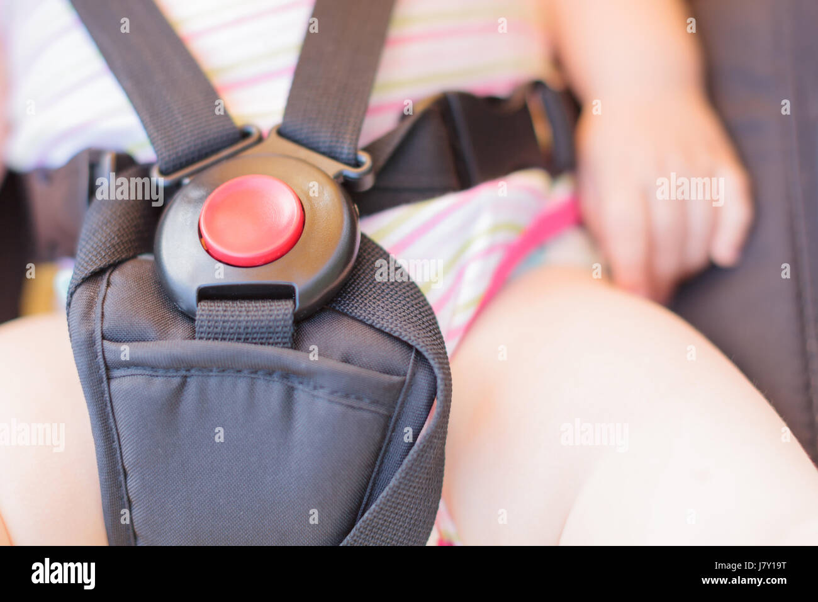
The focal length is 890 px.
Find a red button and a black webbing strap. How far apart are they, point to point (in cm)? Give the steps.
Red button: at (251, 220), depth ≈ 26.2 cm
Black webbing strap: at (246, 321), depth ≈ 25.4 cm
Difference across the image ≈ 2.9 cm
Depth difference = 26.2 − 25.4 = 0.8 cm
Distance = √(difference across the image² + depth difference²) = √(2.9² + 0.8²) = 3.0 cm
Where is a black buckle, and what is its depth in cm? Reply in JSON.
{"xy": [507, 131], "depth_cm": 33.5}
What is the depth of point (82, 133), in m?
0.323
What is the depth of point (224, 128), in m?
0.289
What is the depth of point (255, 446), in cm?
25.5
